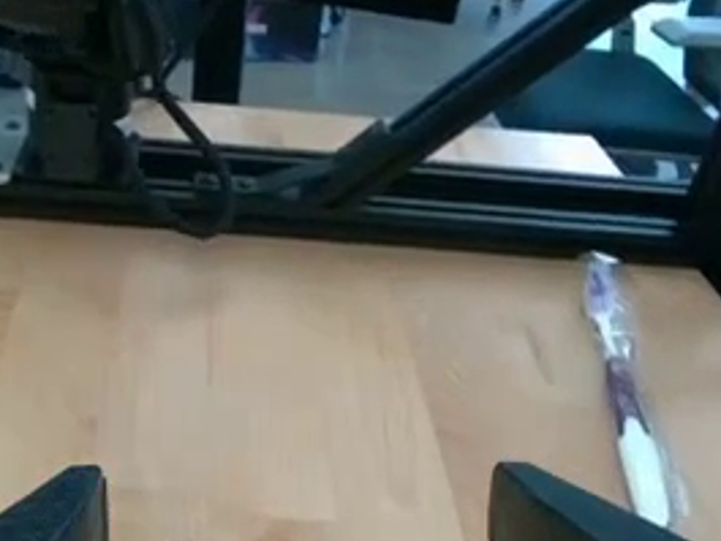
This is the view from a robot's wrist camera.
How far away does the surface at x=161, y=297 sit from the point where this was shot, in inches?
16.5in
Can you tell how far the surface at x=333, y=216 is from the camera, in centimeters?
48.6cm
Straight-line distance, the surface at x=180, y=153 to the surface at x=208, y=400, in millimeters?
192mm
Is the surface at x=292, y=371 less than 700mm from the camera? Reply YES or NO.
YES
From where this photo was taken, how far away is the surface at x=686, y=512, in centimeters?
36.4cm
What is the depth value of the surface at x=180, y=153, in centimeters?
50.5cm
